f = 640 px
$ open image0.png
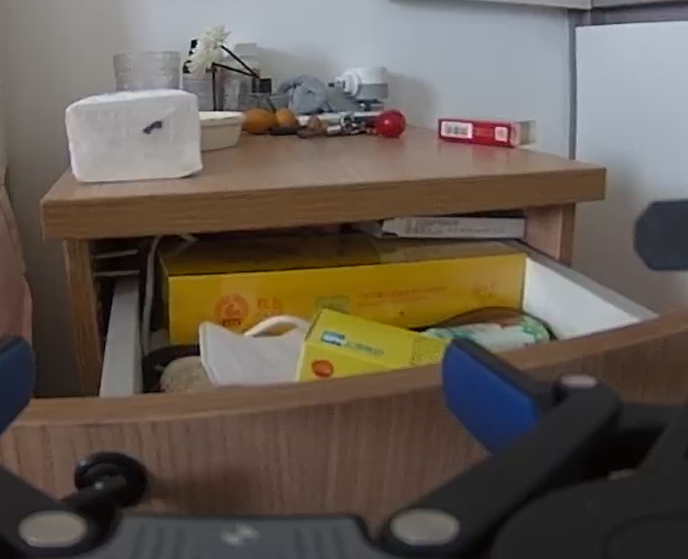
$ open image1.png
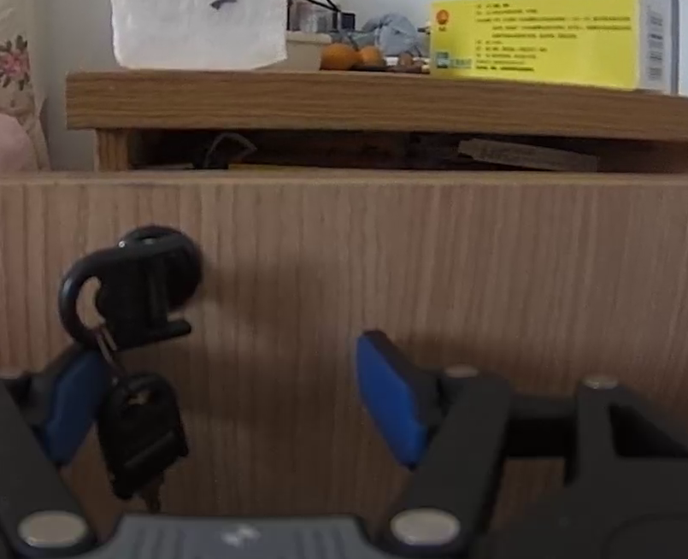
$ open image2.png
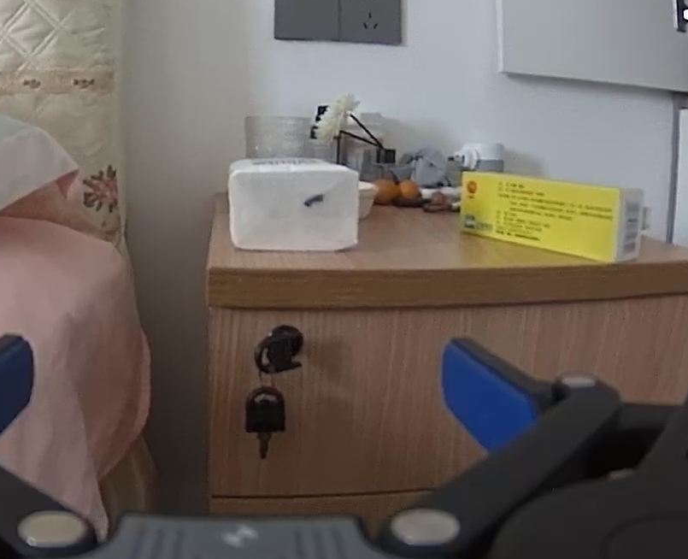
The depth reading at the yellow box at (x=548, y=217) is 463 mm.
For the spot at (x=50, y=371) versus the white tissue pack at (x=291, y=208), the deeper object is the white tissue pack at (x=291, y=208).
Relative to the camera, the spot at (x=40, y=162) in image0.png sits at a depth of 732 mm.
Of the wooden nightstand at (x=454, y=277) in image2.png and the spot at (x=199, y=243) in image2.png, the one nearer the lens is the wooden nightstand at (x=454, y=277) in image2.png.
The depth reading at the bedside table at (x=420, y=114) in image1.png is 275 mm.
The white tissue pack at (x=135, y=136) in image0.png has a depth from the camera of 389 mm.
